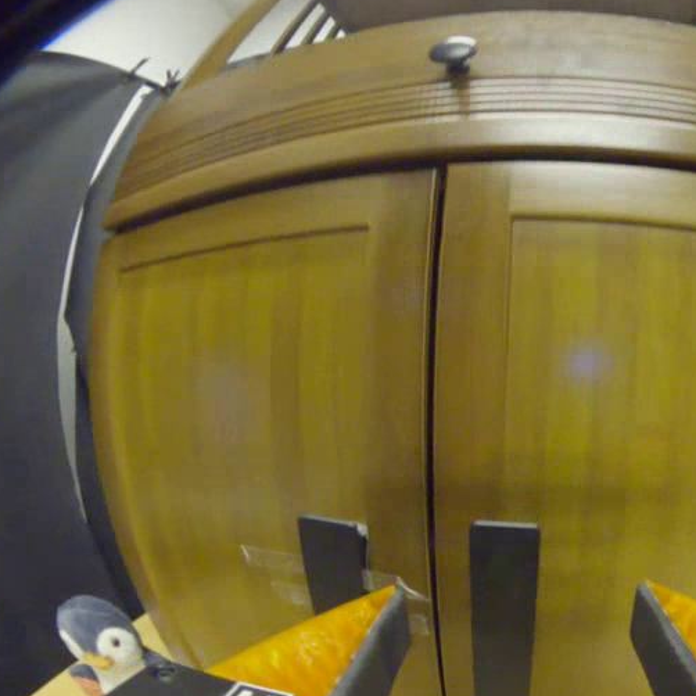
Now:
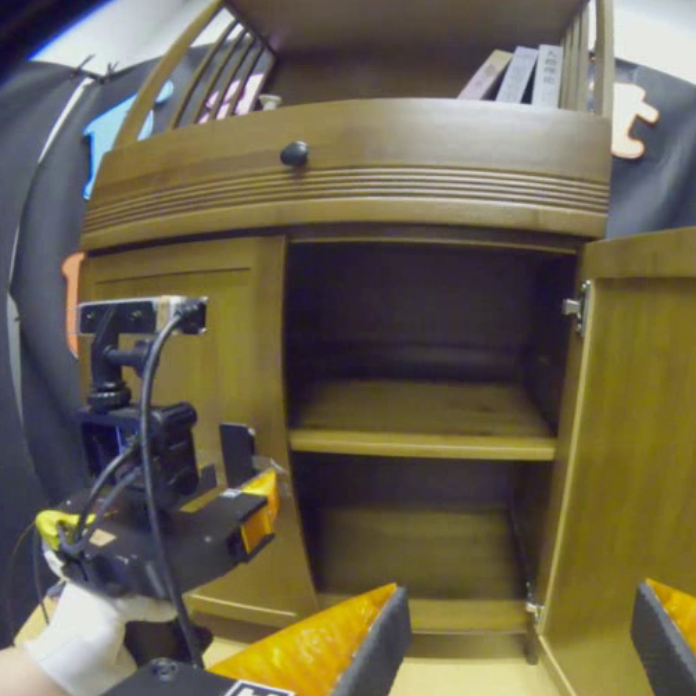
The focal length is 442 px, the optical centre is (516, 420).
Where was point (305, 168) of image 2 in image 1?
[468, 76]
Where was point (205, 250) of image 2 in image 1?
[300, 201]
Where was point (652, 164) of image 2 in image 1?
out of view
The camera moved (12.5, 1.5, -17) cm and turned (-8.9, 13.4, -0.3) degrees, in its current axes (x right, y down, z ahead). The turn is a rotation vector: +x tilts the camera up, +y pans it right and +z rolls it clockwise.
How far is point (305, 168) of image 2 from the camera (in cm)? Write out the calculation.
Same point in image 1: (468, 76)
Lens distortion: too large to triangulate
Depth ~ 29.3 cm
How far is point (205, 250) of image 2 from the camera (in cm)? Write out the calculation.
Same point in image 1: (300, 201)
Lens distortion: too large to triangulate
Depth ~ 30.0 cm
